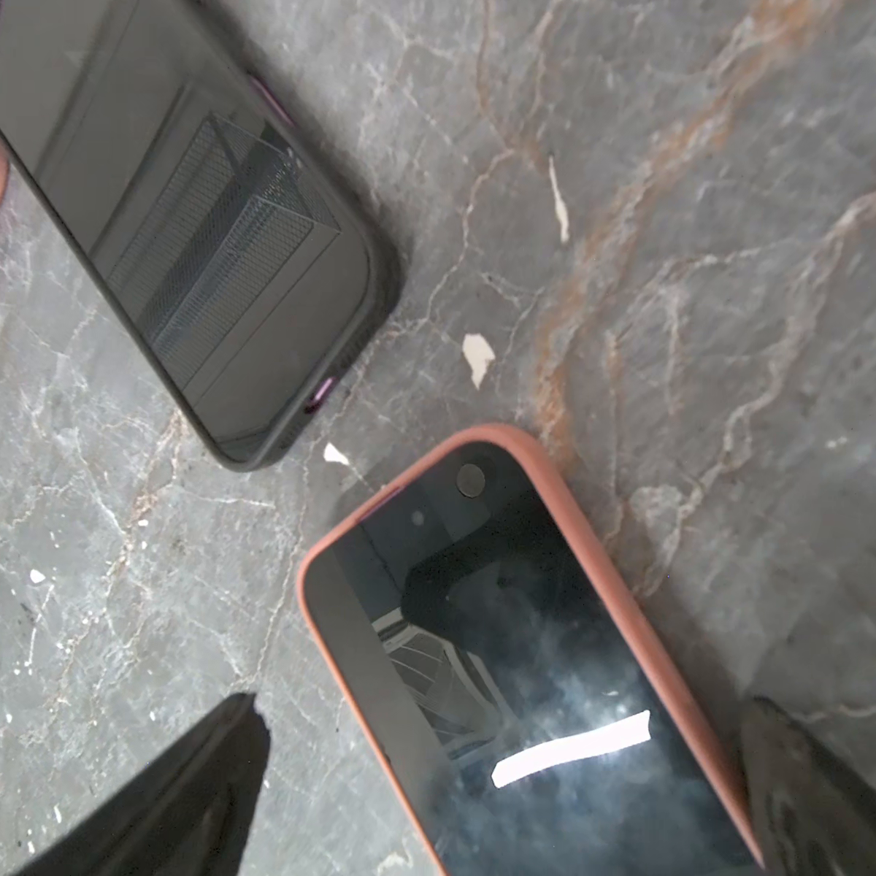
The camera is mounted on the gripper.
The lateral offset of the phone case near column 523, row 448 from the gripper fingertips is 3 millimeters to the right.
The forward offset of the phone case near column 523, row 448 from the gripper's fingertips along the tool axis is 26 millimeters.
